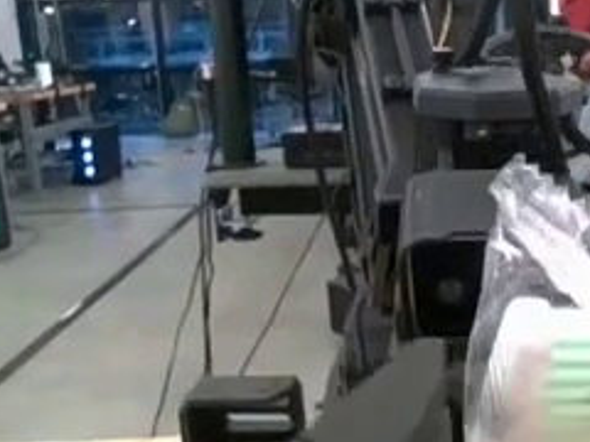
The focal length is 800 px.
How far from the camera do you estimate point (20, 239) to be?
16.311 ft

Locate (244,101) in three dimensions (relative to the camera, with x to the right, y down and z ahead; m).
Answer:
(-0.066, -0.169, 1.169)

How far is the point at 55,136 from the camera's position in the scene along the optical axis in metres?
5.83

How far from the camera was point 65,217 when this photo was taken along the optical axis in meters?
5.44

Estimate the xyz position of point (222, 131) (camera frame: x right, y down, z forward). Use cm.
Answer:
(-9.7, -12.8, 118.0)

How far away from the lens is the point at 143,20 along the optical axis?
18.995 ft

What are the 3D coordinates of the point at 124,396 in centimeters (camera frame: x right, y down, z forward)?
(-55.4, 59.0, 283.3)

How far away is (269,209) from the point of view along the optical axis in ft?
3.81

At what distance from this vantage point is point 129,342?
3314mm

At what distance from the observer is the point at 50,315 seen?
367.3 cm

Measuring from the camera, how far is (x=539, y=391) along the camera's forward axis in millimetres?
99

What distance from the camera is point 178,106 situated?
19.274ft
